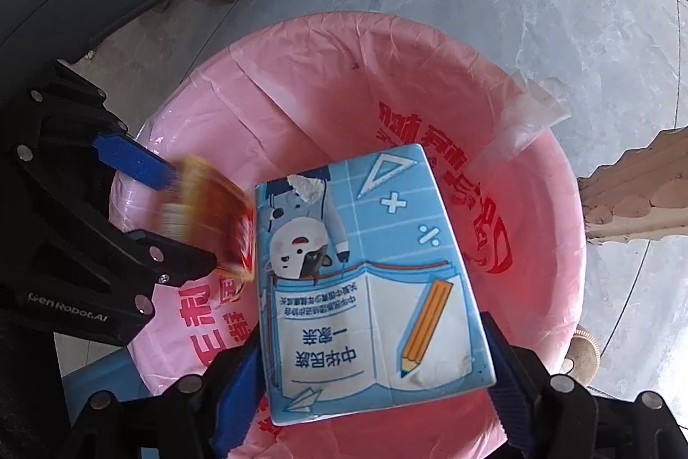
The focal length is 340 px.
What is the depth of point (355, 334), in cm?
8.8
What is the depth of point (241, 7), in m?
0.486
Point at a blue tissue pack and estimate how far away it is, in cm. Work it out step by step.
Location: (369, 278)
Endpoints: (258, 310), (463, 263)
Size in pixels = √((463 − 258)² + (310 − 263)²) = 210 px
Actual size ≈ 6.2 cm
Depth = focal length × actual size ÷ size in pixels = 340 × 6.2 ÷ 210 = 10.0 cm
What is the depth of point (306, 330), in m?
0.090
